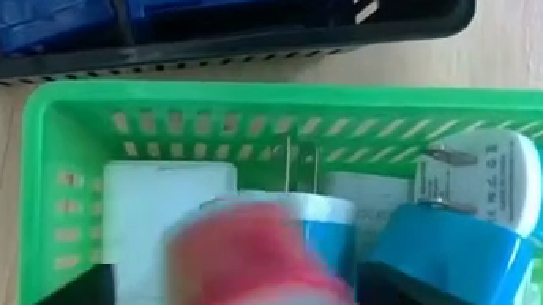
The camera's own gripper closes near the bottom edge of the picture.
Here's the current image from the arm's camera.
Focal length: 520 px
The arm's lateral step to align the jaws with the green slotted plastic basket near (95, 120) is 3.7 cm to the left.
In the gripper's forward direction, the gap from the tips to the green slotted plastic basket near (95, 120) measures 3.5 cm.
